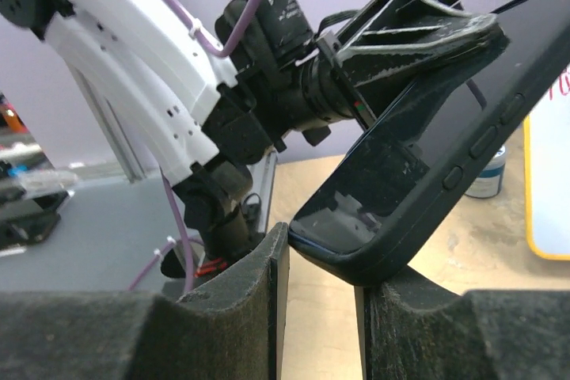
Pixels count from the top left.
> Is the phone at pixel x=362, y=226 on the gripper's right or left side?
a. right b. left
a
